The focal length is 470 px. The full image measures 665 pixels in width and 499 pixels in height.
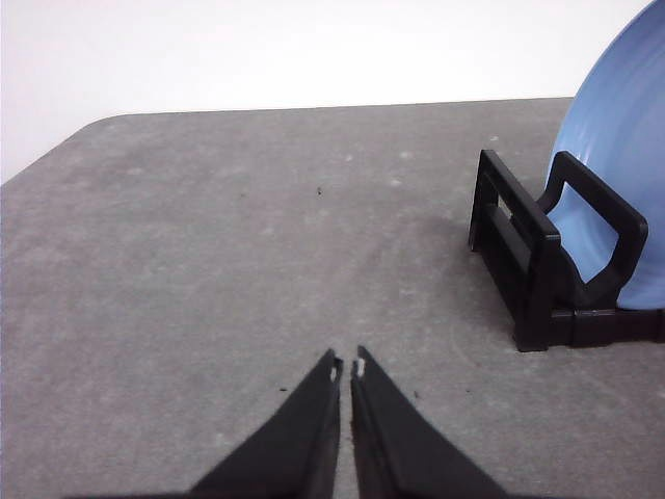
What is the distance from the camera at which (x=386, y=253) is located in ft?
1.22

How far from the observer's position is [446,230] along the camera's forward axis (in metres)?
0.40

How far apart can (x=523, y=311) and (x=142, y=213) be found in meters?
0.35

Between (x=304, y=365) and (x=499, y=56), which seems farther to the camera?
(x=499, y=56)

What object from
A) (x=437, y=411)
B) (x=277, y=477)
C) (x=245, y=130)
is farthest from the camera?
(x=245, y=130)

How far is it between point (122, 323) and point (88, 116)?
52.6 cm

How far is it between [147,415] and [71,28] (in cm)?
62.0

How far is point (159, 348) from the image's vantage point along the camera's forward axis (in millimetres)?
293

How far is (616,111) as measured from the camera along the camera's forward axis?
337mm

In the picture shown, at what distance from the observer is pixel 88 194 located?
485 mm

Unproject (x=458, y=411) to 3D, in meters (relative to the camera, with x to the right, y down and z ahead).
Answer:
(0.058, 0.084, 0.245)

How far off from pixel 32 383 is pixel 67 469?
7.3 centimetres

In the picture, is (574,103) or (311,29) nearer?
(574,103)

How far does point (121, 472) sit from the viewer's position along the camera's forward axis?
0.735 feet

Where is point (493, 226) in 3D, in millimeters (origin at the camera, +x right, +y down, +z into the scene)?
(103, -16, 329)

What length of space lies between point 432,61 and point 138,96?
1.408 ft

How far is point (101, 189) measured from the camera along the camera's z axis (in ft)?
1.62

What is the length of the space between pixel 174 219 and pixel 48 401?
0.667 ft

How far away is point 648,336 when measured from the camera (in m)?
0.28

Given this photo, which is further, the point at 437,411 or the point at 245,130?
the point at 245,130

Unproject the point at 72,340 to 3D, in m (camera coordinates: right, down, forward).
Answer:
(-0.174, 0.059, 0.303)

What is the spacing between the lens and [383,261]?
0.36 m

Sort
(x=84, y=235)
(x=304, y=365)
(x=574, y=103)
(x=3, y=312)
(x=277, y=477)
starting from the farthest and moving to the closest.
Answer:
(x=84, y=235), (x=574, y=103), (x=3, y=312), (x=304, y=365), (x=277, y=477)
